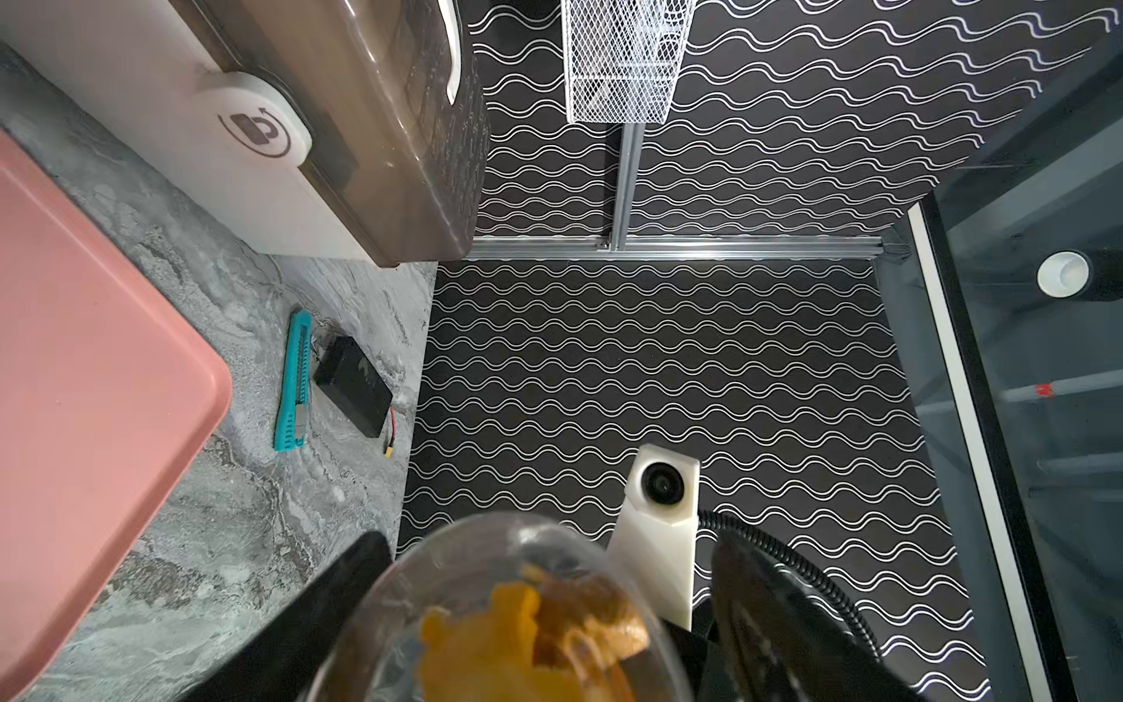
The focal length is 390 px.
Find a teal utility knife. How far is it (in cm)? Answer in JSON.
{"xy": [290, 432], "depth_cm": 41.9}
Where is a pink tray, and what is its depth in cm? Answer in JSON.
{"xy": [114, 396], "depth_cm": 26.8}
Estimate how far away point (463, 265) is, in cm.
90.6
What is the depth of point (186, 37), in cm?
19.2
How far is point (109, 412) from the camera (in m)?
0.266
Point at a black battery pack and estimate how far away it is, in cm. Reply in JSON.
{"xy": [348, 378], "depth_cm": 49.7}
